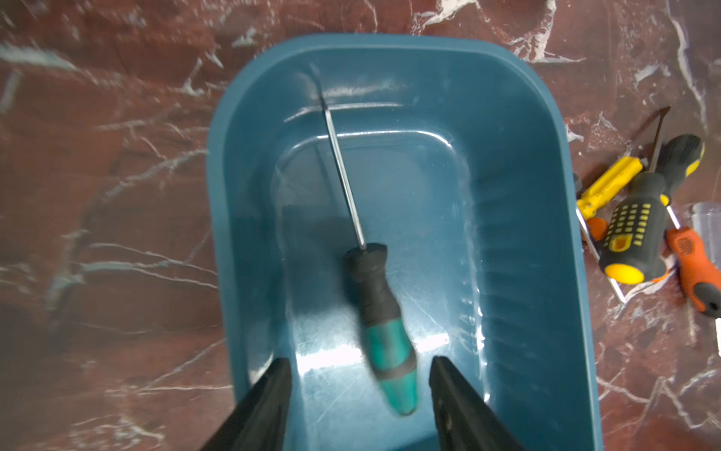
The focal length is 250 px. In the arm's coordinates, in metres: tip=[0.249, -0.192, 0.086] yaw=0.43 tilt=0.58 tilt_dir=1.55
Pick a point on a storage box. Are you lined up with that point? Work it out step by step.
Storage box: pixel (526, 235)
Going straight down, the gripper lands at: (331, 316)
Offset right in the picture ≈ 0.109 m
Offset up in the picture ≈ 0.047 m
Picture right, in the arm's axes = (cos(yaw), sin(yaw)) = (cos(0.43), sin(0.43)) = (0.909, 0.417)
Picture up, in the arm's axes = (-sin(yaw), cos(yaw)) = (-0.417, 0.909)
Move = offset right × picture right + offset up × picture up = 0.109 × (0.909, 0.417) + 0.047 × (-0.417, 0.909) = (0.079, 0.088) m
Goal = tip + move = (0.249, -0.192) + (0.079, 0.088) = (0.328, -0.104) m
Length of the move = √(0.079² + 0.088²) = 0.118 m
Lined up (within 0.02 m)? 0.118 ≥ 0.02, so no
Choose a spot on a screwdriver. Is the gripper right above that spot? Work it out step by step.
Screwdriver: pixel (373, 288)
Going straight down, the gripper lands at: (331, 316)
Offset right in the picture ≈ 0.020 m
Offset up in the picture ≈ 0.019 m
Picture right, in the arm's axes = (cos(yaw), sin(yaw)) = (cos(0.43), sin(0.43)) = (0.909, 0.417)
Picture up, in the arm's axes = (-sin(yaw), cos(yaw)) = (-0.417, 0.909)
Move = offset right × picture right + offset up × picture up = 0.020 × (0.909, 0.417) + 0.019 × (-0.417, 0.909) = (0.010, 0.026) m
Goal = tip + move = (0.249, -0.192) + (0.010, 0.026) = (0.259, -0.166) m
Length of the move = √(0.010² + 0.026²) = 0.028 m
Lined up (within 0.02 m)? 0.028 ≥ 0.02, so no
